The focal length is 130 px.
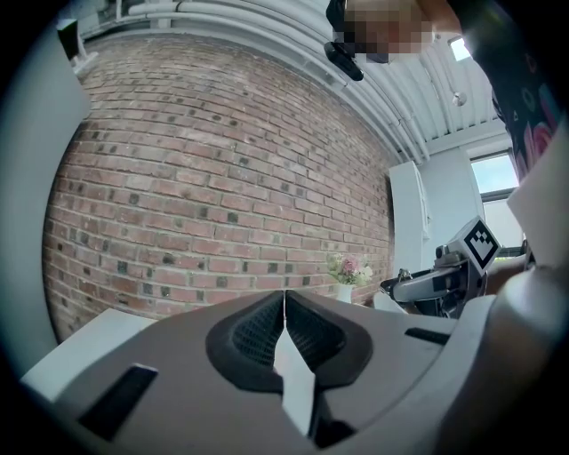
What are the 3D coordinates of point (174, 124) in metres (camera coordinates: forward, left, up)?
(0.389, 0.455, 0.419)

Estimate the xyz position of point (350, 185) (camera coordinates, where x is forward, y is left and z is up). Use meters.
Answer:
(0.864, -0.471, 0.277)

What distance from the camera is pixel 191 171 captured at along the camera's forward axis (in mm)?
426

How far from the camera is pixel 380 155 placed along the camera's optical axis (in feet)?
4.11

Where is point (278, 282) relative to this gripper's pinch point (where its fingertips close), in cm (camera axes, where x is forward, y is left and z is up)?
(44.5, 2.9, -19.7)

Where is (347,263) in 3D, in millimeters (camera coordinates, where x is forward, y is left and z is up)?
(456, -234, -143)

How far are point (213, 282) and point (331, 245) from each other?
0.60m

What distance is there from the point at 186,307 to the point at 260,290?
0.29 m

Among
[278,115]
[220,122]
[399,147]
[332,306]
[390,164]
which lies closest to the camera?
[332,306]

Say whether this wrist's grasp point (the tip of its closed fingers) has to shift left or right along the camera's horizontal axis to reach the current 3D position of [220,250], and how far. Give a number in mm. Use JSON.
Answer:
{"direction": "left", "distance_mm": 239}

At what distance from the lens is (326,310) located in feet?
0.22

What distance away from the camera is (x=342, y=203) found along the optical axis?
0.80 meters

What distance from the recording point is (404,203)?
3.327ft

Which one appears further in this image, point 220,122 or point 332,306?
point 220,122

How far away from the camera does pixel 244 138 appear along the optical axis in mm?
534

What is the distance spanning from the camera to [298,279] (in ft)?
1.98

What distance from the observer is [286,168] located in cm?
62.3

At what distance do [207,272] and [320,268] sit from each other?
0.53m

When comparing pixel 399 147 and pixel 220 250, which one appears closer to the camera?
pixel 220 250

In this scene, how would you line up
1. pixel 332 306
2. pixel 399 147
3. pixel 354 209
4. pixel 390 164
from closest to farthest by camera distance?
pixel 332 306, pixel 354 209, pixel 390 164, pixel 399 147

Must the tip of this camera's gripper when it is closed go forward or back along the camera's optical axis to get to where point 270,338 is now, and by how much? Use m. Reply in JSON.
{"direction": "back", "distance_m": 0.032}

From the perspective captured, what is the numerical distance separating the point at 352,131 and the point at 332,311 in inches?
56.05

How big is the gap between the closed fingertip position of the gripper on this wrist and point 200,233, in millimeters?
439

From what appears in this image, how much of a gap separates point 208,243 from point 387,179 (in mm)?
1734

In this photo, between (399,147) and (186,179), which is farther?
(399,147)

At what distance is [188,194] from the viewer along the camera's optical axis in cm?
41.9

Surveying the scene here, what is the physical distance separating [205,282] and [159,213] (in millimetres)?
292
